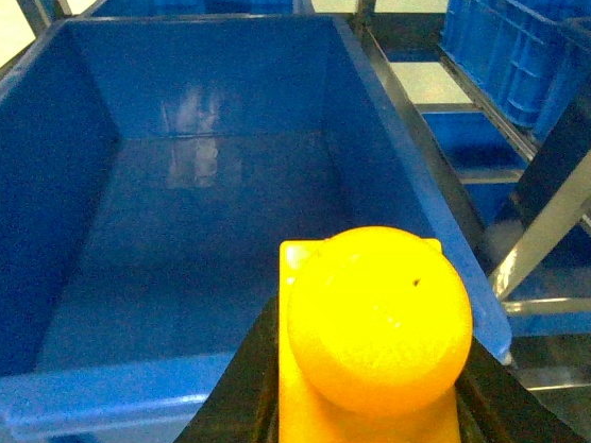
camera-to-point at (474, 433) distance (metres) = 0.069
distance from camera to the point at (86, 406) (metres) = 0.183
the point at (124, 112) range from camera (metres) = 0.599
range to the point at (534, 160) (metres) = 0.307
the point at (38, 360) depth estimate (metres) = 0.382
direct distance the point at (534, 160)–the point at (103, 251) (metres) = 0.425
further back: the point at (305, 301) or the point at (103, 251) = point at (103, 251)
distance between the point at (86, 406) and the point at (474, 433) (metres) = 0.169
